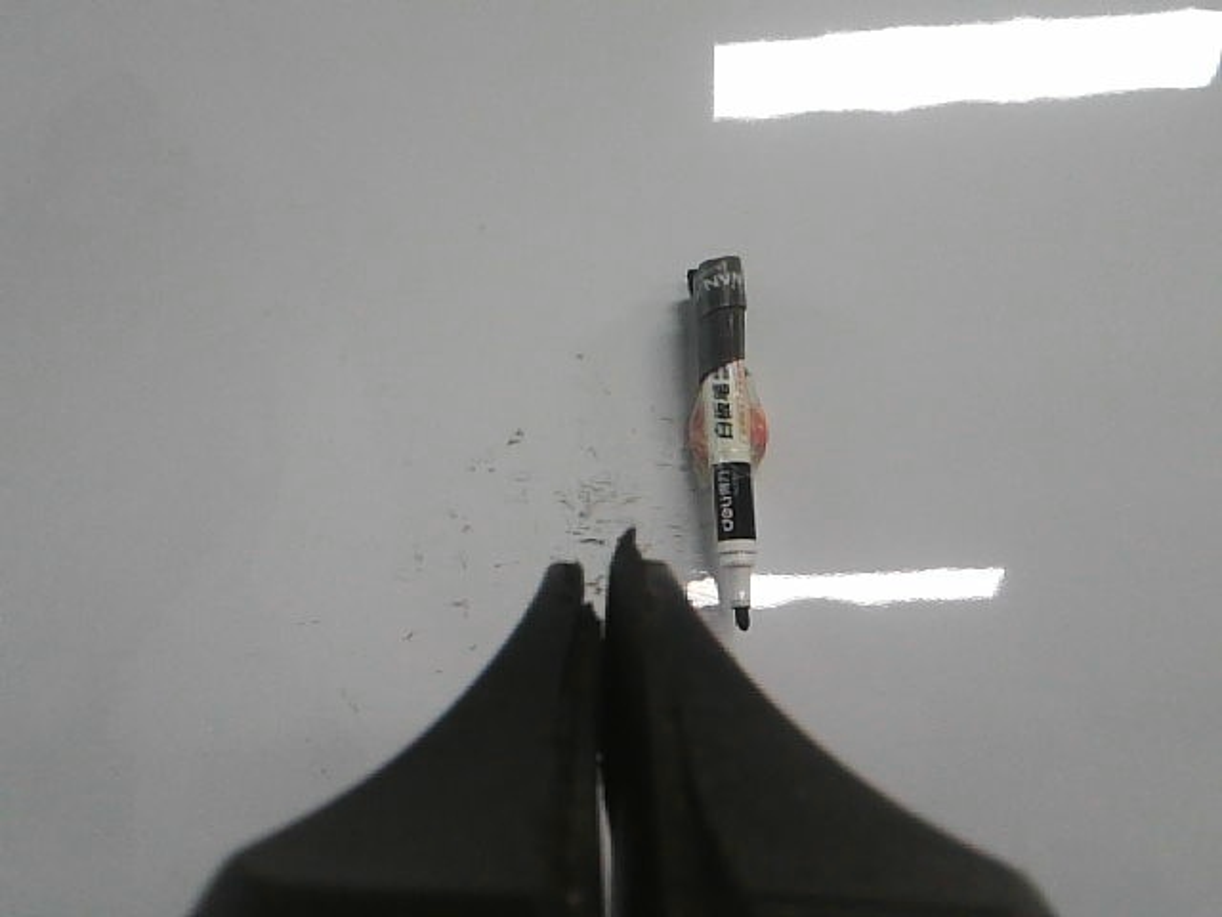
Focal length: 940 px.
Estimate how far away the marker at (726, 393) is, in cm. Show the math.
True span ≈ 12.6 cm
Edges: (726, 256), (726, 606)
Span in the image = 606 − 256 = 350 px
Depth = focal length × true span ÷ span in the image = 940 × 12.6 ÷ 350 = 33.8 cm
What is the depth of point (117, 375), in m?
0.373
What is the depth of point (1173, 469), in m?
0.357
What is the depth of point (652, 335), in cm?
37.4
